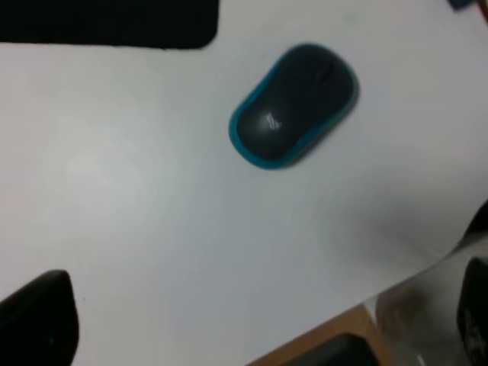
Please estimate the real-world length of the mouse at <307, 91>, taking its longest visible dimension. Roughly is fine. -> 10 centimetres
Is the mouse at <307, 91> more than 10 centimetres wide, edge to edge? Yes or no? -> no
